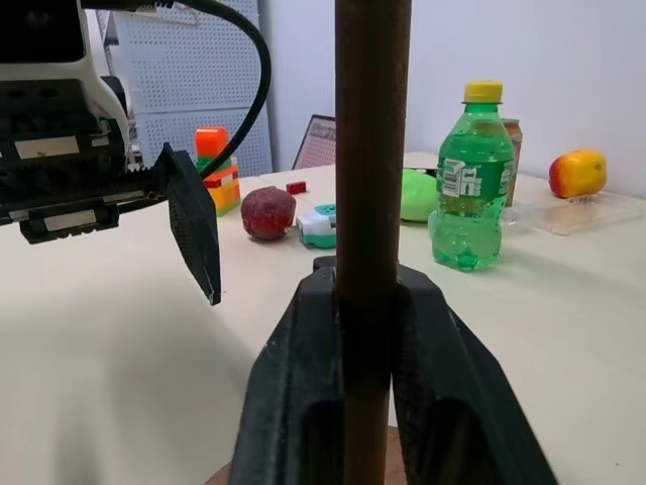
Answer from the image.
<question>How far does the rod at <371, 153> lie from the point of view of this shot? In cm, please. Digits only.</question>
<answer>7.1</answer>
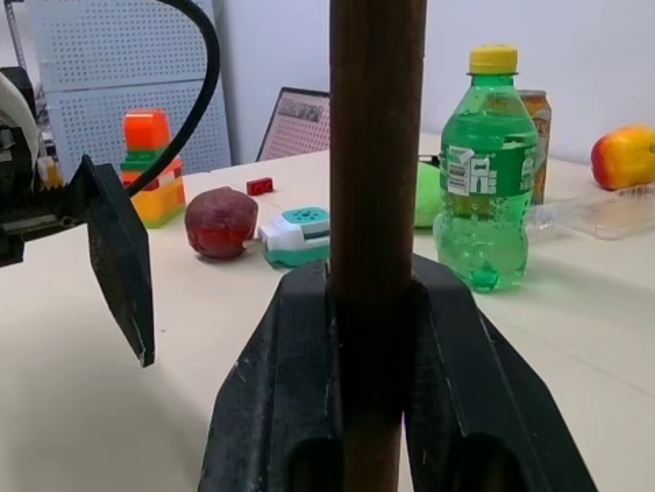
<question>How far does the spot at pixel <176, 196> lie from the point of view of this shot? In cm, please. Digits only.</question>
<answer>58.6</answer>
